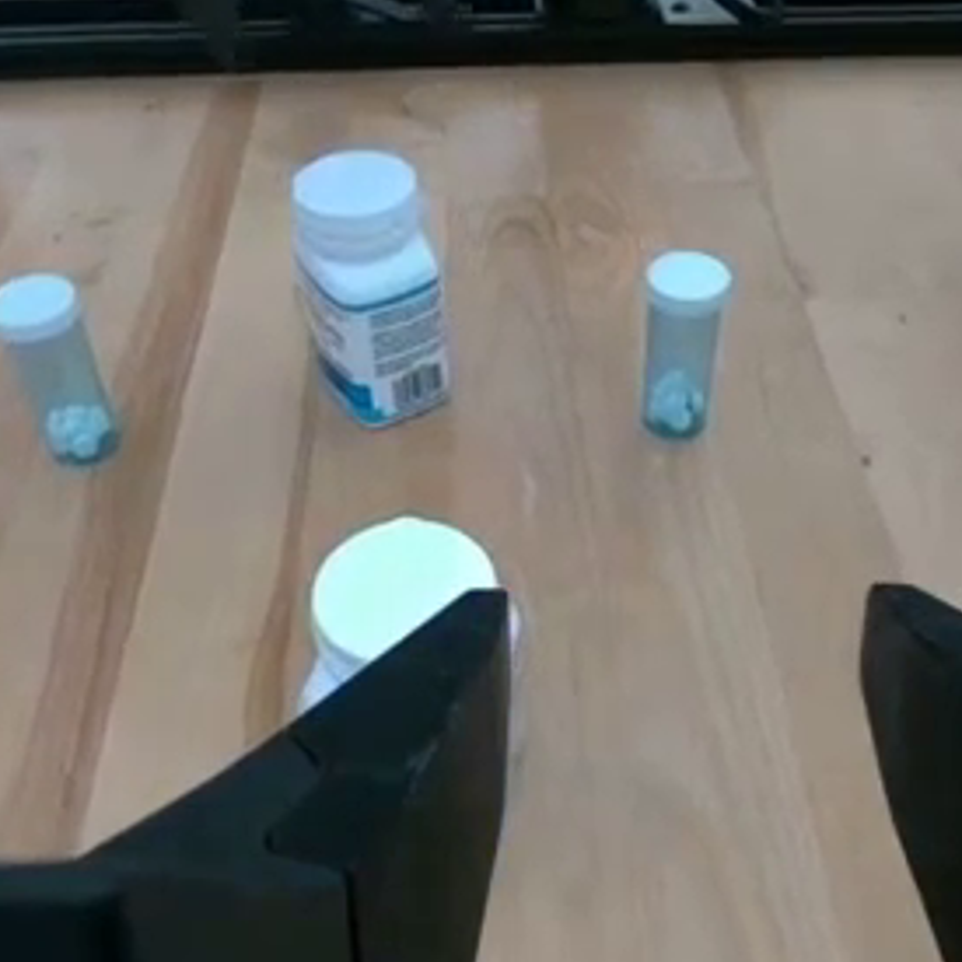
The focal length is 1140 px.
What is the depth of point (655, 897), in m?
0.28
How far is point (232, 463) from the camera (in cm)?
38.3
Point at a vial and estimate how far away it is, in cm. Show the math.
Pixel: (36, 327)
Endpoints: (17, 277), (104, 460)
Apparent span = √((104 − 17)² + (460 − 277)²) = 203 px
Actual span ≈ 6.7 cm
Depth = focal length × actual span ÷ apparent span = 1140 × 6.7 ÷ 203 = 37.6 cm
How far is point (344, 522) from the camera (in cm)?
36.4
